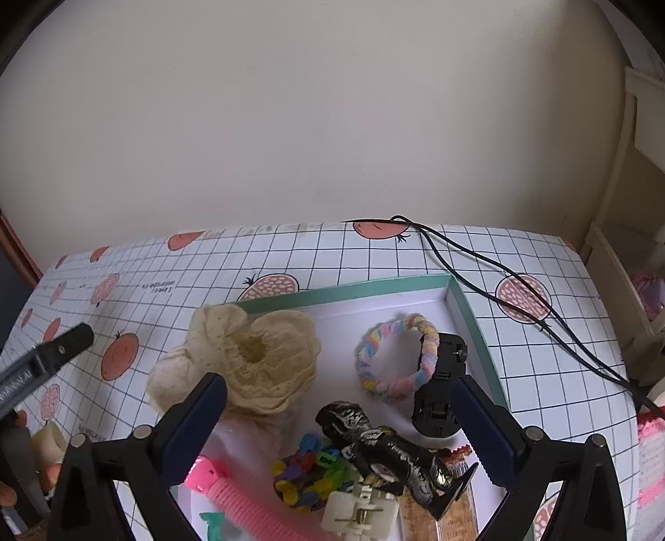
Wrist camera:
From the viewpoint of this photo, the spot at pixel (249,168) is 0.351 meters away.
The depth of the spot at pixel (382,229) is 0.308 meters.
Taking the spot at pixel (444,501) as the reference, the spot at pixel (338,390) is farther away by 0.104 meters.
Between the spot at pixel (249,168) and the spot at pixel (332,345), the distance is 0.276 meters.
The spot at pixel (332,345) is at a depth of 0.209 meters.
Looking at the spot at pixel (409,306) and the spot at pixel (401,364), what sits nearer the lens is the spot at pixel (401,364).
